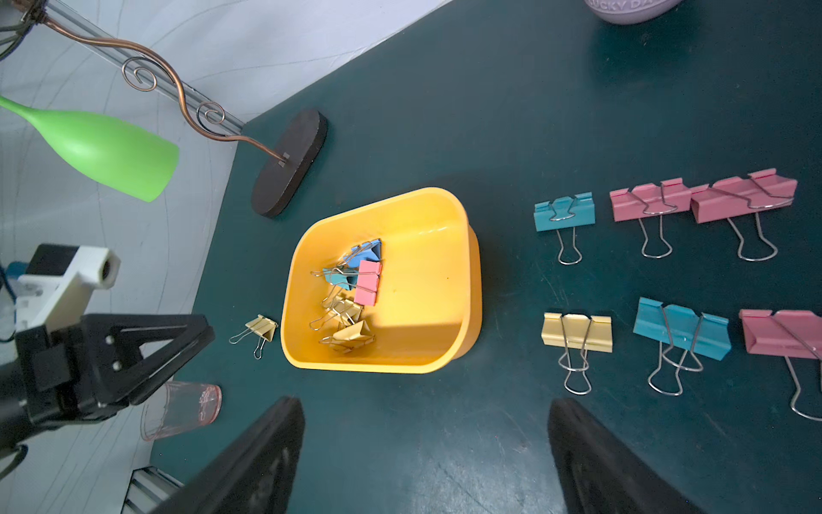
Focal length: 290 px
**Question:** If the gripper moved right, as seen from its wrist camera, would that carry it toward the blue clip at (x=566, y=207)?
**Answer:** yes

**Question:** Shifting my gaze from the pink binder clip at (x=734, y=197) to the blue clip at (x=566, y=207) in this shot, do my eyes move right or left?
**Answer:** left

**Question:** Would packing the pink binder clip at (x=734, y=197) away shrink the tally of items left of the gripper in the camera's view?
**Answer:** no

